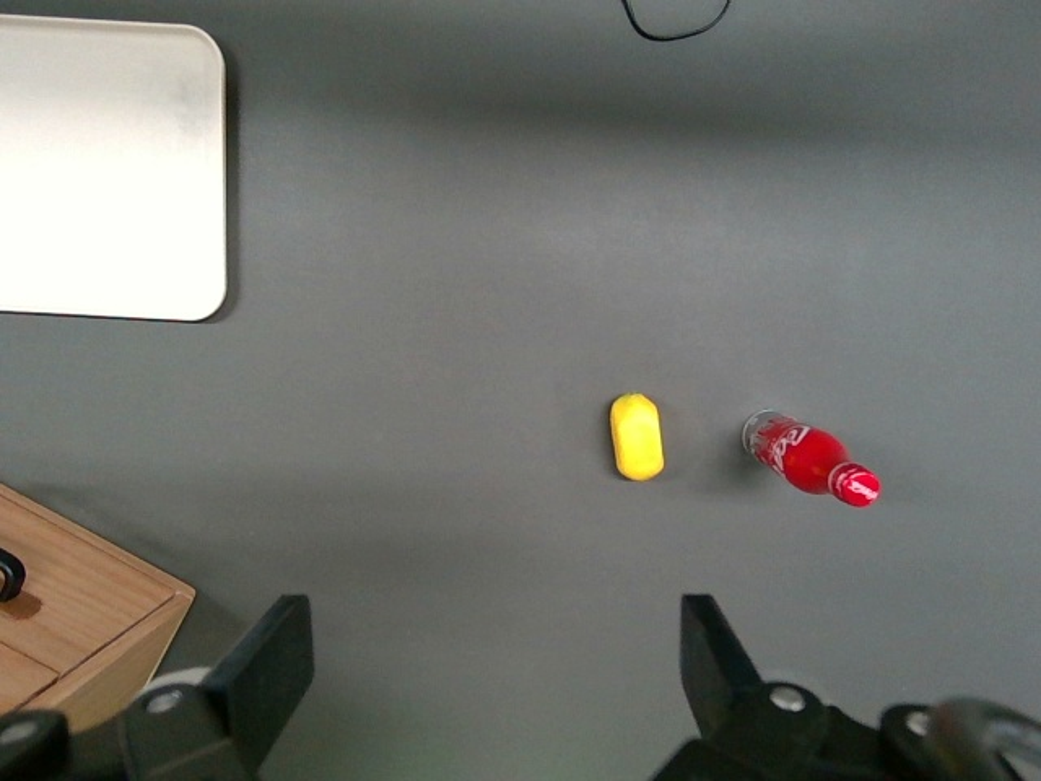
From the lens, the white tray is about 0.585 meters away.
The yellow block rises 0.046 meters from the table.
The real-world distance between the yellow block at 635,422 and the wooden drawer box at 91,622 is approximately 0.499 meters.
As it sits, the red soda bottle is 0.183 meters tall.
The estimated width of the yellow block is 0.044 meters.
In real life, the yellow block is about 0.079 meters long.
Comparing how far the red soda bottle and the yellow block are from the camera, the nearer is the red soda bottle.
